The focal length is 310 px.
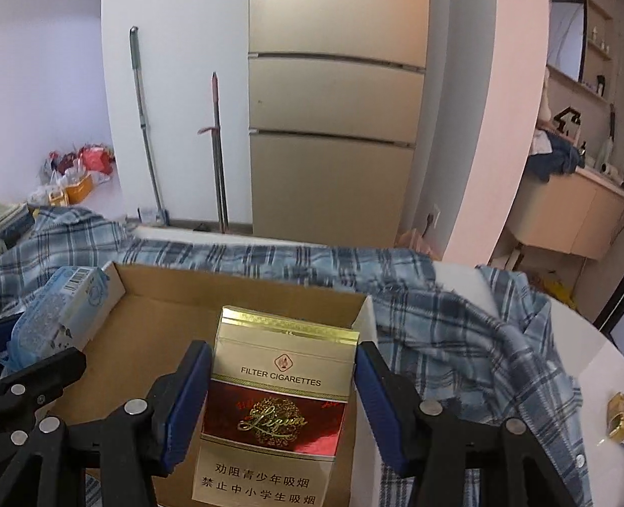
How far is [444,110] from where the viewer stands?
3.957 ft

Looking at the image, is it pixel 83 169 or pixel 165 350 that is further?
pixel 83 169

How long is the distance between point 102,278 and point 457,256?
1.297 meters

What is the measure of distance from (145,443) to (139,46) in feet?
5.601

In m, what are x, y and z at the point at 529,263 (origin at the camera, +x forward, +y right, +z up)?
(1.639, 1.409, -0.046)

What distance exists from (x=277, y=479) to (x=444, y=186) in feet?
4.392

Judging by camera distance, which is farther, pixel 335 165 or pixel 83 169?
pixel 83 169

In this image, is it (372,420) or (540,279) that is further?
(540,279)

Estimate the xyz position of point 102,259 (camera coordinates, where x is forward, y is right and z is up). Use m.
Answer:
(0.310, -0.249, -0.005)

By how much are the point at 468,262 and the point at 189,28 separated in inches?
64.64

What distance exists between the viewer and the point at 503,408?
18.9 cm

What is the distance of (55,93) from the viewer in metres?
1.804

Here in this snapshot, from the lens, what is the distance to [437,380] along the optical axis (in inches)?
8.83

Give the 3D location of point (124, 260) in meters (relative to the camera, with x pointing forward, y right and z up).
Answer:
(0.306, -0.212, -0.006)

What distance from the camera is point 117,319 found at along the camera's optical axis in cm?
24.0

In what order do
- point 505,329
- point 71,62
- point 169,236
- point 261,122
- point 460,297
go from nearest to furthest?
point 505,329 → point 460,297 → point 169,236 → point 261,122 → point 71,62

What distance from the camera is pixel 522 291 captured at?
0.304 meters

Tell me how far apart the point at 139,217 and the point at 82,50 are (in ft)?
7.036

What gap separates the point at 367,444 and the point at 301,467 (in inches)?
2.91

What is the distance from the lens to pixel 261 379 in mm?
109

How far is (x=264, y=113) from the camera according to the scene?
86.9 cm

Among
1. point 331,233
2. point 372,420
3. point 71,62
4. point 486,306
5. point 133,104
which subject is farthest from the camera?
point 71,62

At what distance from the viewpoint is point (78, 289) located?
0.430 ft
